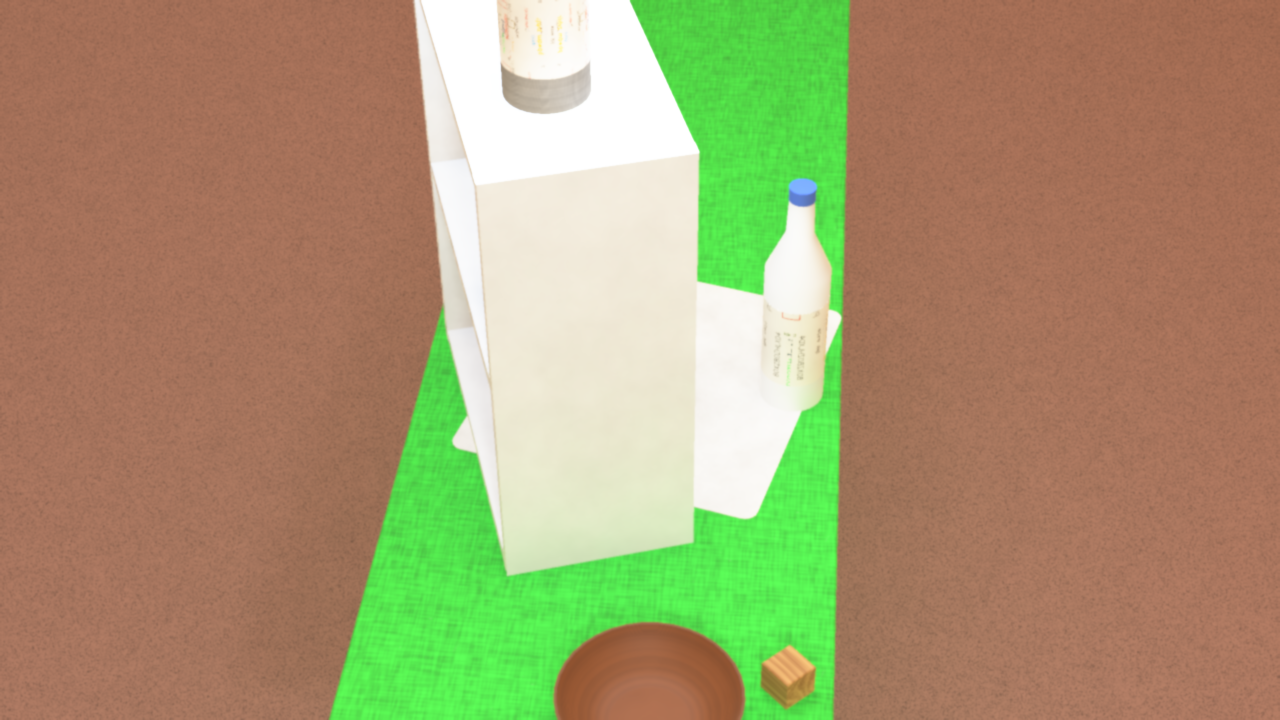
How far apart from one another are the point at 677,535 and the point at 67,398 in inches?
63.98

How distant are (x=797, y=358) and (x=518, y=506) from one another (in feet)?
1.326

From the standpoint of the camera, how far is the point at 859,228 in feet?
12.089

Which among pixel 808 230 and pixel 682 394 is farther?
pixel 808 230

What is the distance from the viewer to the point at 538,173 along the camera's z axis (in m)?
1.740

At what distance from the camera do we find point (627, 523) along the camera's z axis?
2.060 m

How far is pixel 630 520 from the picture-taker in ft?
6.753

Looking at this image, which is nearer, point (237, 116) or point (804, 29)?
point (804, 29)

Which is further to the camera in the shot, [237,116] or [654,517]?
[237,116]

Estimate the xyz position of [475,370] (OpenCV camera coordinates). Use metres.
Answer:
(-0.199, 0.013, 2.301)

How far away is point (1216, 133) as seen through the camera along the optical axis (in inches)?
154.35

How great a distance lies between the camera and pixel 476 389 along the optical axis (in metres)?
2.275

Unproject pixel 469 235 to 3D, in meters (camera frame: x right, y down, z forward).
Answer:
(-0.187, -0.137, 2.088)

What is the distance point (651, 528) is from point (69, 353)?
1713 mm

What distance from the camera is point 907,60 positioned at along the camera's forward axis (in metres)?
4.143

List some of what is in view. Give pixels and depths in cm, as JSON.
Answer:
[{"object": "bottle", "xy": [795, 309], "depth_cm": 216.3}]

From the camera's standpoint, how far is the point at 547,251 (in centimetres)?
179.7

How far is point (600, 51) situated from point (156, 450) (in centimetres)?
160.9
